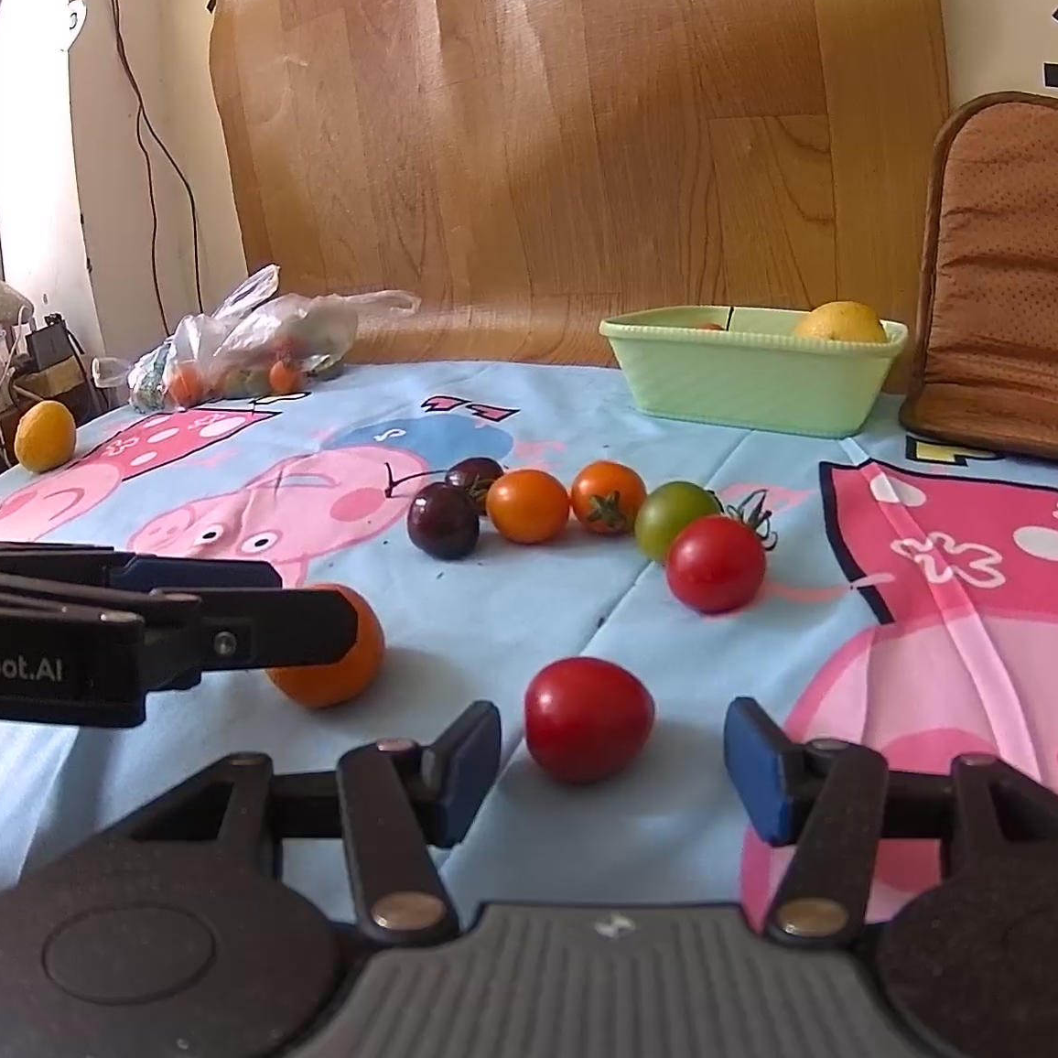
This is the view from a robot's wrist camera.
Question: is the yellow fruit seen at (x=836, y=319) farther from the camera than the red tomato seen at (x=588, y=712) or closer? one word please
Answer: farther

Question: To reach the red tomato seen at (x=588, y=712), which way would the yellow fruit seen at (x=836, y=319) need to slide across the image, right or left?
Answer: left

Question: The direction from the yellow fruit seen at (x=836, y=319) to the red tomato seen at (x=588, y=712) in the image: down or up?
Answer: down

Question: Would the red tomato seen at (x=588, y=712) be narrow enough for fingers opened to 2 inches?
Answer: yes

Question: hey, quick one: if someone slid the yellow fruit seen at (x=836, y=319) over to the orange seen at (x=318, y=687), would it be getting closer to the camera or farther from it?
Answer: closer

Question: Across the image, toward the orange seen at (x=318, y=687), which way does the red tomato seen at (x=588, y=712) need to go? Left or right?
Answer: left

